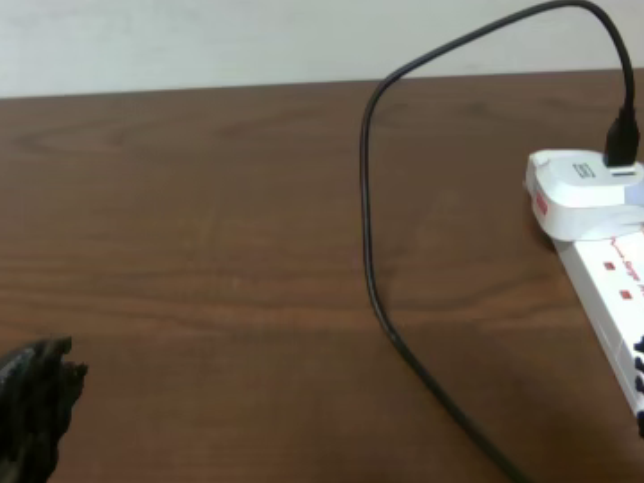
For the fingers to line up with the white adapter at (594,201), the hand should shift 139 mm to the right.
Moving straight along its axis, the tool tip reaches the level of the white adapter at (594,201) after 222 mm.
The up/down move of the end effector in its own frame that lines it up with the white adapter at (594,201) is 76 mm down.
